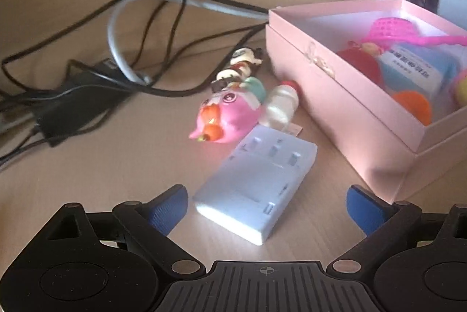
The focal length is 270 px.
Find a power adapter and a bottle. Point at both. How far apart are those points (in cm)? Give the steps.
Power adapter: pixel (63, 116), depth ≈ 21.0 cm
Bottle: pixel (280, 106), depth ≈ 20.6 cm
Gap across the image ≈ 20.6 cm
Depth gap = 21.0 - 20.6 = 0.4 cm
Straight-line distance = √(gap across the image² + depth gap²) = √(20.6² + 0.4²) = 20.6 cm
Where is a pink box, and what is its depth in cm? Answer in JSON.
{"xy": [397, 154], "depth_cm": 13.9}
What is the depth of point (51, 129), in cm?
20.4
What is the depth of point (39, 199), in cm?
16.3
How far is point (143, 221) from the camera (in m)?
0.08
